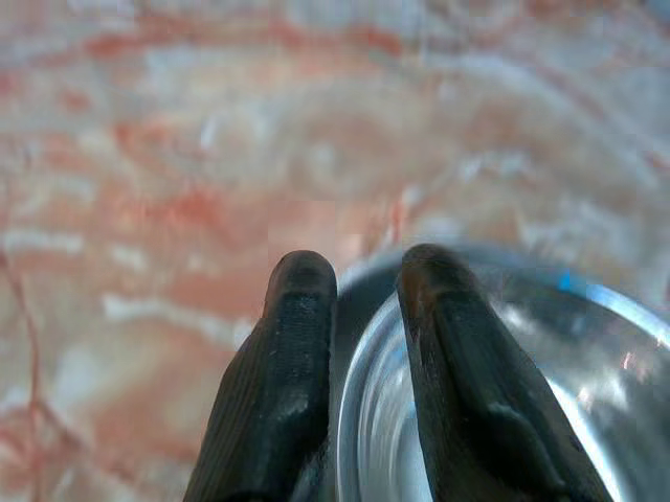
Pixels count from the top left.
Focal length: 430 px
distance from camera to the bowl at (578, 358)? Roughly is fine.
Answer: about 165 millimetres
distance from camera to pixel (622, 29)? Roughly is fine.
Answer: about 532 millimetres
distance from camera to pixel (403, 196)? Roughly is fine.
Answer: about 269 millimetres
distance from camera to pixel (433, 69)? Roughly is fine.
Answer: about 384 millimetres
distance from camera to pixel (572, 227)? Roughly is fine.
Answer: about 275 millimetres
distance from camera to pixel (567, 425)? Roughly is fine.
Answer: about 58 millimetres
